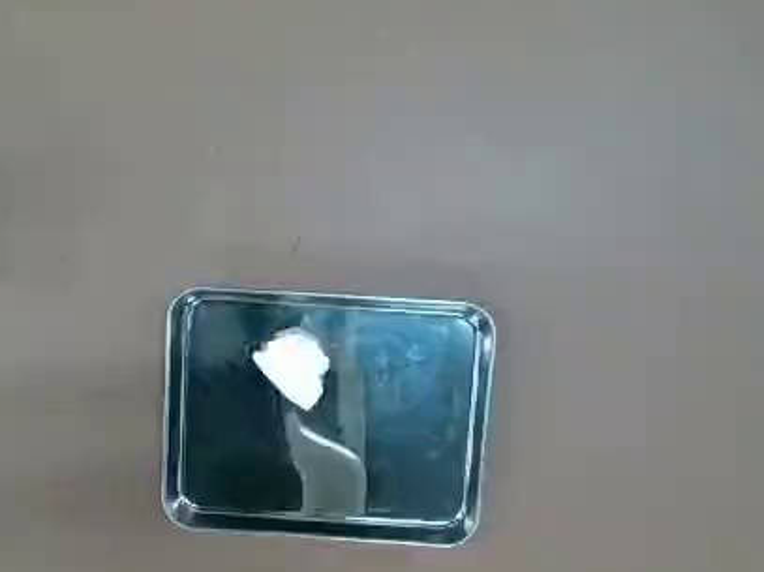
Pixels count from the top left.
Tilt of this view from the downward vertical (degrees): 3
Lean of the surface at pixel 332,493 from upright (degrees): 90
